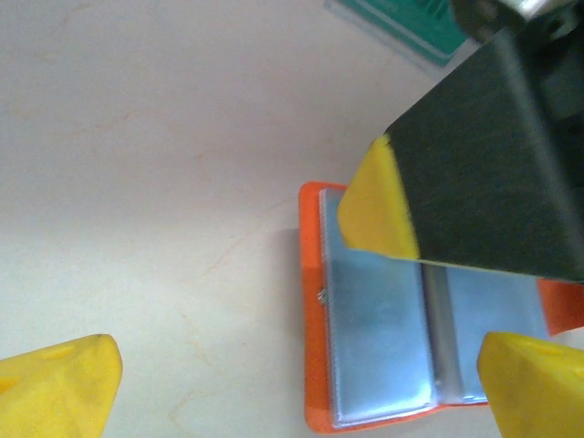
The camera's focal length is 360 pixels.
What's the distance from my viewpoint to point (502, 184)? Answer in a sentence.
Relative to the camera, point (502, 184) sits at a depth of 0.078 meters.

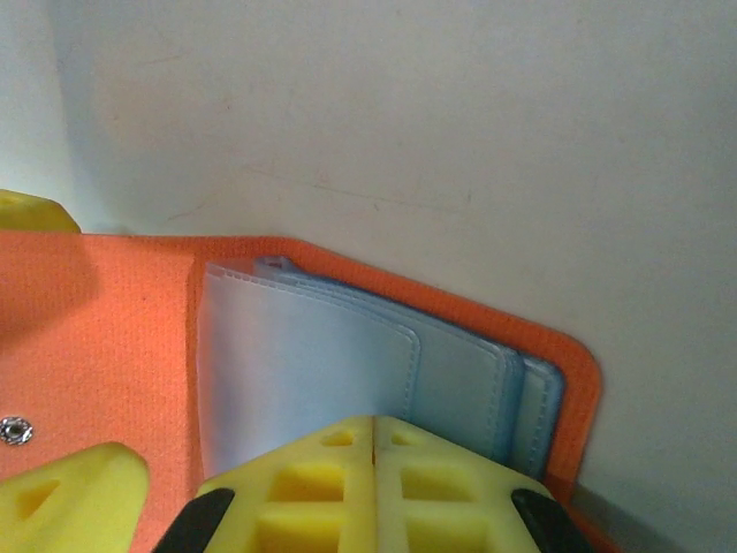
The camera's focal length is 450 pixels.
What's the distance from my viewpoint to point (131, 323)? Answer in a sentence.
Relative to the camera, point (131, 323) sits at a depth of 0.122 meters.

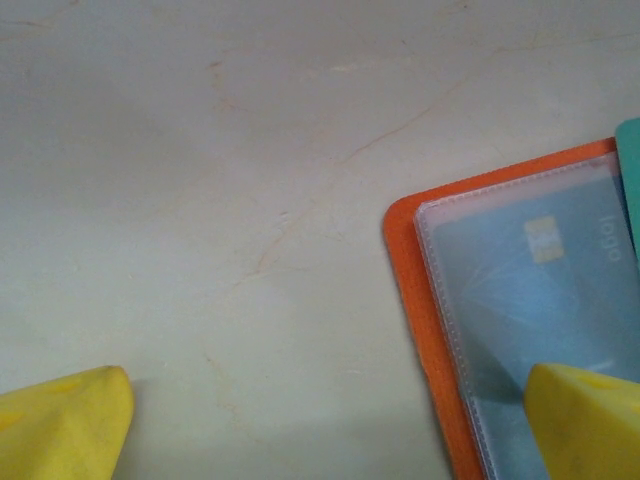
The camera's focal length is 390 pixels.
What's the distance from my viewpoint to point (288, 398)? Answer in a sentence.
Relative to the camera, point (288, 398) sits at a depth of 0.100 meters.

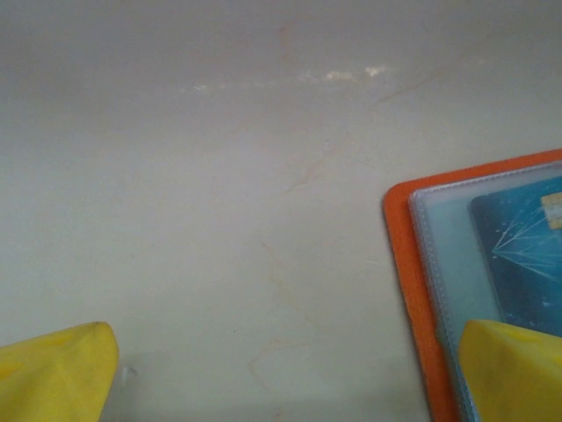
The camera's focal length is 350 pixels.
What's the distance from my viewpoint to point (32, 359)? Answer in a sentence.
Relative to the camera, point (32, 359) sits at a depth of 0.072 meters.

